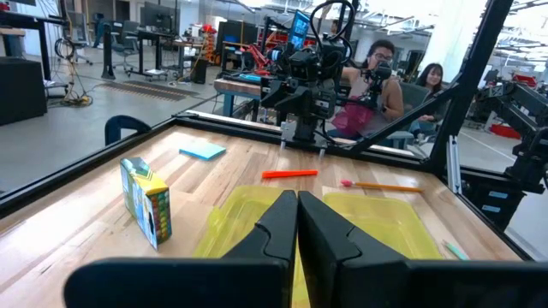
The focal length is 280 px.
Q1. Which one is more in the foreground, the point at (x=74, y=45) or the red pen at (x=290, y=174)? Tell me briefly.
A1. the red pen at (x=290, y=174)

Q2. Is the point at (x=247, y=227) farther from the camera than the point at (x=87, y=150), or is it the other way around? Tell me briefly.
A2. The point at (x=87, y=150) lies farther out.

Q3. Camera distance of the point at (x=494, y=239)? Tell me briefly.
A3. Close to 47.6 cm.

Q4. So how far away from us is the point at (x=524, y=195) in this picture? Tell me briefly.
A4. Depth: 70.1 cm.

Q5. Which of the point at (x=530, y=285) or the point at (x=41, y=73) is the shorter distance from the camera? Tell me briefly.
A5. The point at (x=530, y=285) sits closer.

